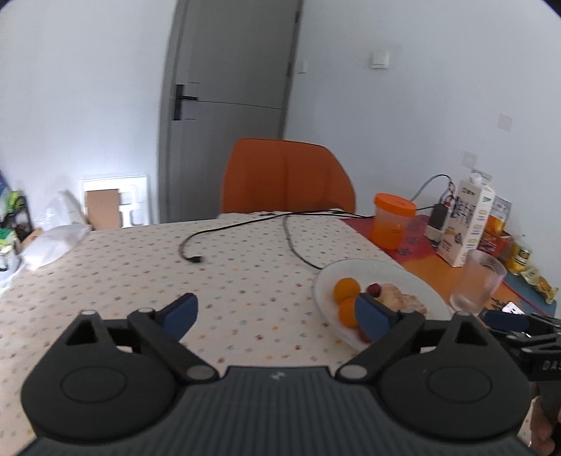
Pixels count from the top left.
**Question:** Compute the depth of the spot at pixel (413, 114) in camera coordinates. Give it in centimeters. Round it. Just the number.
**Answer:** 89

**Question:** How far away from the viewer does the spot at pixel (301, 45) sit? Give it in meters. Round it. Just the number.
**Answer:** 1.50

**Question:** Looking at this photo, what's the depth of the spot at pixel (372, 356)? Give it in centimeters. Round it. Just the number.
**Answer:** 7

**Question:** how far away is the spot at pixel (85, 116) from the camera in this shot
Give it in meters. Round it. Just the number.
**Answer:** 1.16

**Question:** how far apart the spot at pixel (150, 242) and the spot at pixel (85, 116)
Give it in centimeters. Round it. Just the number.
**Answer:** 140

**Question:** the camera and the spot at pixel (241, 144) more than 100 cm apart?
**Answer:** no

